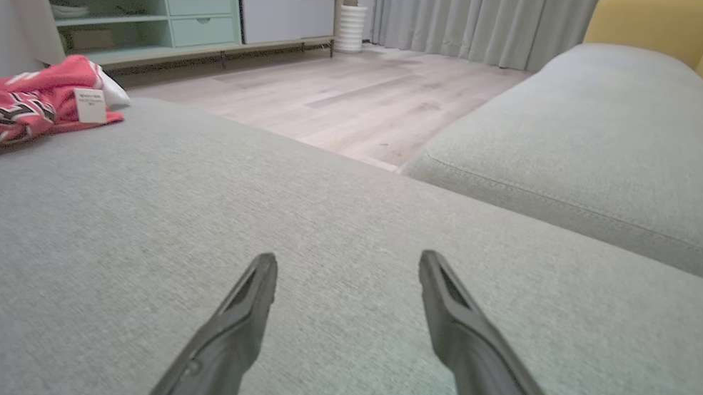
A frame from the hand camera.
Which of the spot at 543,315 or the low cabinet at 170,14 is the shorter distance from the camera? the spot at 543,315
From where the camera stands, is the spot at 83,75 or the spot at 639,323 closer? the spot at 639,323
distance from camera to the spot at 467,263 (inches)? 8.1 in
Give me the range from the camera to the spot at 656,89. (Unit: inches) 32.7 in
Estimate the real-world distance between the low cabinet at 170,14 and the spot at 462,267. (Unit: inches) 85.6 in
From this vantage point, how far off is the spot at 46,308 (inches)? 6.0 in
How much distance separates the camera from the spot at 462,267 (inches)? 7.9 in
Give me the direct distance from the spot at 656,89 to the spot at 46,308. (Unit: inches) 44.3 in
